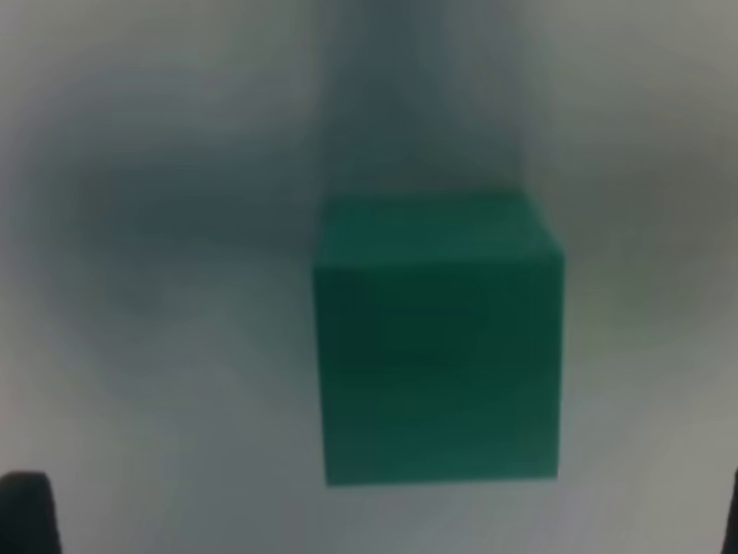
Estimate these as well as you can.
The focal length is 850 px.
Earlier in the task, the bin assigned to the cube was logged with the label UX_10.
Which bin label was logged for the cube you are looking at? The bin label logged for the cube was UX_10.
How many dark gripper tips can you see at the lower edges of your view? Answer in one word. Two
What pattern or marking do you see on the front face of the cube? The front face looks plain, with no visible pattern or marking.
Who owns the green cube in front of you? I can't tell who owns the cube from a photo.
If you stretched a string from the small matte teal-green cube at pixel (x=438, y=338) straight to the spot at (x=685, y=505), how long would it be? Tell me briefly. Looks like 9.9 centimetres.
